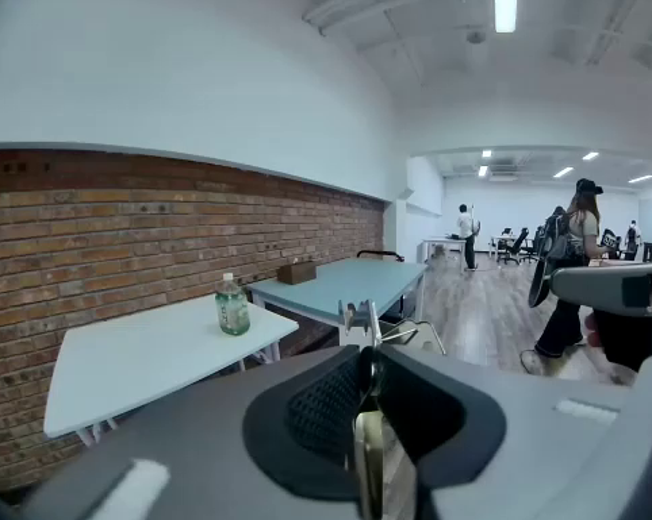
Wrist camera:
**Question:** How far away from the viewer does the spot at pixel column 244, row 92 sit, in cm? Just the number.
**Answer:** 87.0

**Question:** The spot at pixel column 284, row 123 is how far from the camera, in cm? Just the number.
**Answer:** 111.5

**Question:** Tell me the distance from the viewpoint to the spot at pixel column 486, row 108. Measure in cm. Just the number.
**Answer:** 162.8

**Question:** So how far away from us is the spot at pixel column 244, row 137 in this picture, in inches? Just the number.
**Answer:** 37.1

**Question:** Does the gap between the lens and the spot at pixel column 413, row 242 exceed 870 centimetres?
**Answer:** no

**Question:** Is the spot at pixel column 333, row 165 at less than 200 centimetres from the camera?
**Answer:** yes

